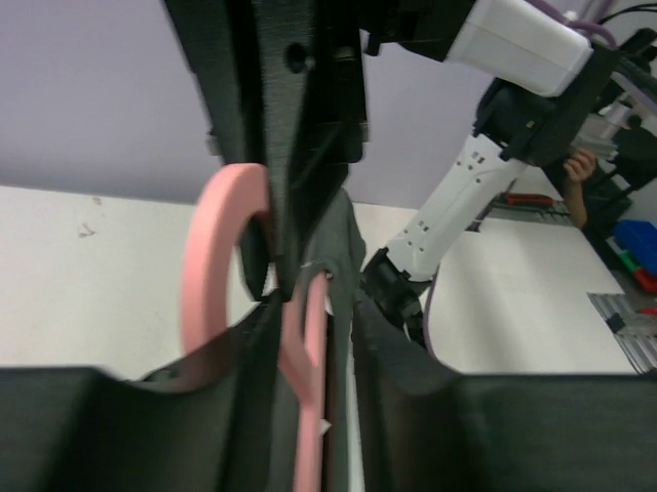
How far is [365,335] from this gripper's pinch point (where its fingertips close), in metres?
0.046

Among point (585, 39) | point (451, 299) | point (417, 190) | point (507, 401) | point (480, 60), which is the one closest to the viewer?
point (507, 401)

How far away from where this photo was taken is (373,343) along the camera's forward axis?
0.098m

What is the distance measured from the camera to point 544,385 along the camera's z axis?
35 mm

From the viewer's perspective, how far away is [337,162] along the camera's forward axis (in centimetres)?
18.3

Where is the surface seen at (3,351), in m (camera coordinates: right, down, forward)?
(-0.422, 0.130, 0.504)

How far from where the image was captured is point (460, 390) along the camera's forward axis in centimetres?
3.9

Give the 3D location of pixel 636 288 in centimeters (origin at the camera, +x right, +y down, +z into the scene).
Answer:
(153.6, 20.0, 201.2)

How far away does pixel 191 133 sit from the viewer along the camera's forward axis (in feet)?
2.305

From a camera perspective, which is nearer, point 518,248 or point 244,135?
point 244,135

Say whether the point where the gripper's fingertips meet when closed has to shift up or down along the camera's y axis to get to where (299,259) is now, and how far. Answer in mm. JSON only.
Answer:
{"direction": "up", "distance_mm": 20}

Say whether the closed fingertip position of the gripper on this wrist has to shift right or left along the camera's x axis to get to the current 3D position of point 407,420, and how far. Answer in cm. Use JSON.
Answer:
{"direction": "right", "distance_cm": 1.7}

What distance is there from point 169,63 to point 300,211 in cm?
59.2

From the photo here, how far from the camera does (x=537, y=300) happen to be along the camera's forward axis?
0.766 meters

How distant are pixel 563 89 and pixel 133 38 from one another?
1.906ft

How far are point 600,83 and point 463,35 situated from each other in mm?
173

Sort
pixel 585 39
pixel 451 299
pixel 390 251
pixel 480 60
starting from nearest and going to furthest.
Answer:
pixel 480 60, pixel 585 39, pixel 390 251, pixel 451 299

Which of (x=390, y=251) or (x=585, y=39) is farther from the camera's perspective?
(x=390, y=251)

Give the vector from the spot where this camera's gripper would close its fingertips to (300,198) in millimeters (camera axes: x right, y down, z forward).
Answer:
(-5, -44, 4)

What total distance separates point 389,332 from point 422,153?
71.1 centimetres

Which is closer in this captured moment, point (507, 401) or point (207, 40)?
point (507, 401)

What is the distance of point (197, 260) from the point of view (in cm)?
9.6

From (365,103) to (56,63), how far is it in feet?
2.148

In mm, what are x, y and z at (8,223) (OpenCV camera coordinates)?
(-529, -41, 641)

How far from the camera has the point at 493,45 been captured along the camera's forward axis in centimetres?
30.0

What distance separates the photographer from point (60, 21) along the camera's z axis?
1.857 feet
